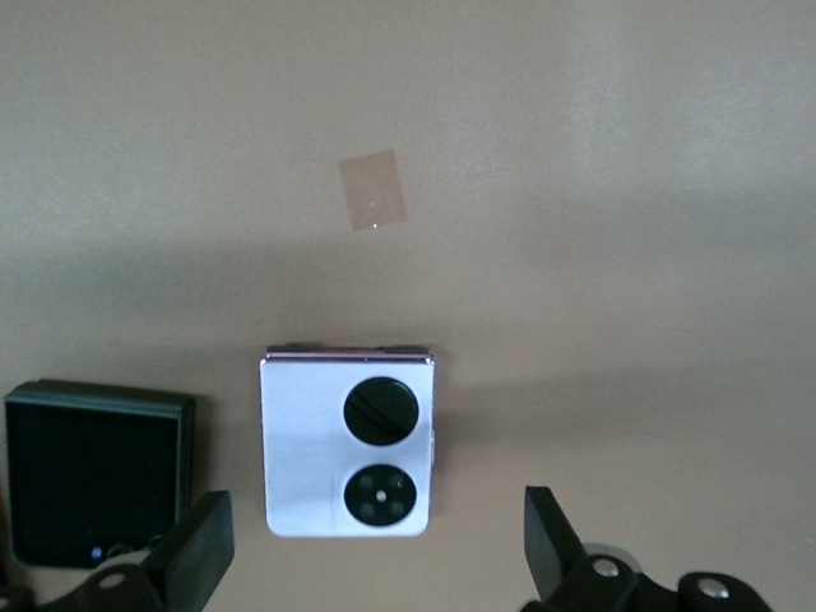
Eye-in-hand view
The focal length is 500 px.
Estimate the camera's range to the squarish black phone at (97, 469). 21.4 centimeters
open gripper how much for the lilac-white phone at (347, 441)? 7.4 centimeters
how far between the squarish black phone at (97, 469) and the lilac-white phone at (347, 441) 11.0 centimeters
